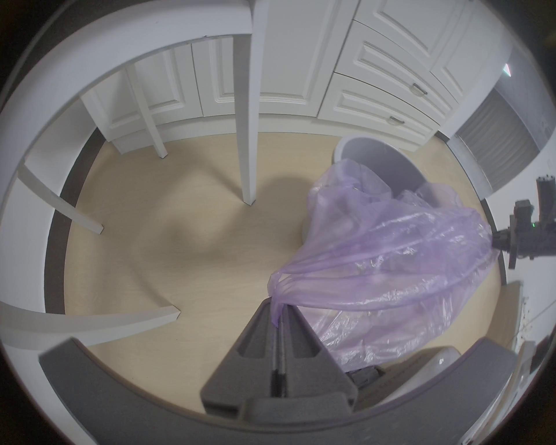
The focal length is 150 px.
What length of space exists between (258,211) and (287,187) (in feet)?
0.39

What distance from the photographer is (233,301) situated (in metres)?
0.30

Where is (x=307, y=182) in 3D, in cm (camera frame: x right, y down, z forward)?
(9.3, -12.4, 45.3)

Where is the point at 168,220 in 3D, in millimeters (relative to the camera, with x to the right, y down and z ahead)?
(-290, -7, 344)

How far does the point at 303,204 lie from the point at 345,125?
43.1 cm

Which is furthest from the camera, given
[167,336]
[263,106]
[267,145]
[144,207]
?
[267,145]

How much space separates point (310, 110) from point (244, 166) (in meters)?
0.39

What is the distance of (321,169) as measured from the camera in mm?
486

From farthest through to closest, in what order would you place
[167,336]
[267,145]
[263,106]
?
1. [267,145]
2. [263,106]
3. [167,336]

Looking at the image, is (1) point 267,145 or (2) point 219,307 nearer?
(2) point 219,307

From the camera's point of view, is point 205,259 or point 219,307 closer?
point 219,307

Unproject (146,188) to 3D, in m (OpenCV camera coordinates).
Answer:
(-0.409, -0.107, 0.367)

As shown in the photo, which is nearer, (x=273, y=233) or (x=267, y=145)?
(x=273, y=233)

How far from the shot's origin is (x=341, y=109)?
1.481 feet

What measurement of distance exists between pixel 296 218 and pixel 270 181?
13.8 centimetres

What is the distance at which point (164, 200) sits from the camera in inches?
14.28

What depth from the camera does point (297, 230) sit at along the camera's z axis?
38.5cm

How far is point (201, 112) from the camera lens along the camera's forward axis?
379 mm

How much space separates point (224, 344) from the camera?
25.8 cm

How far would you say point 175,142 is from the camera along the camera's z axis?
0.45 m

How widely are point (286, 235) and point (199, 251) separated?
0.703 ft

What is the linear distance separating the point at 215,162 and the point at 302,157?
0.954 ft

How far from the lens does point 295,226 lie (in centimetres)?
38.9
